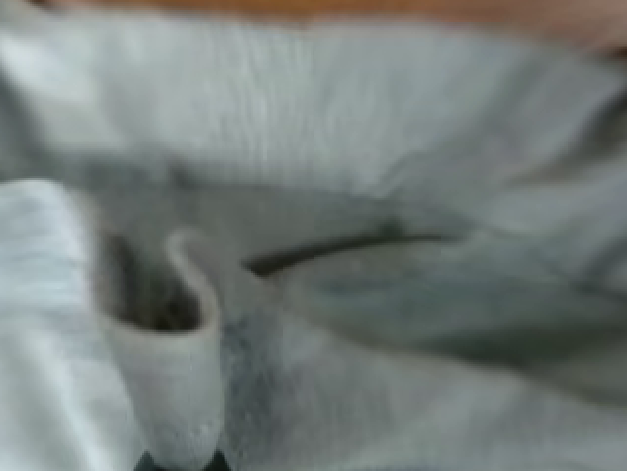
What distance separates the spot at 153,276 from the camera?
It's 136 millimeters away.
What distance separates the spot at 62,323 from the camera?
It's 135 millimeters away.
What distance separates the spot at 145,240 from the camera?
It's 134 millimeters away.
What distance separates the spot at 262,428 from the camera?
It's 156 millimeters away.
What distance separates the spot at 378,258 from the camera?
It's 147 millimeters away.
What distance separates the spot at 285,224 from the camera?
It's 140 millimeters away.
